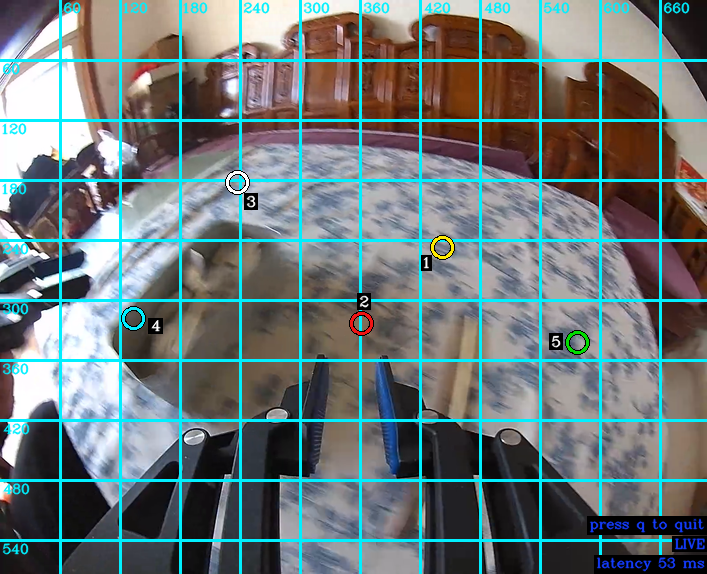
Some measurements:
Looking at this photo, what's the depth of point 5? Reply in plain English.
219 mm, roughly.
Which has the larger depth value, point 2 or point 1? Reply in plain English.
Point 1.
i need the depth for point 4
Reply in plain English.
231 mm, roughly.
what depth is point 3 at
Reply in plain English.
Point 3 sits about 526 mm away.
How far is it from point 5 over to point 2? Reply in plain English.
I'd say 242 mm.
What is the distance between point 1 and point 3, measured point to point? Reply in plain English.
The distance is about 461 mm.
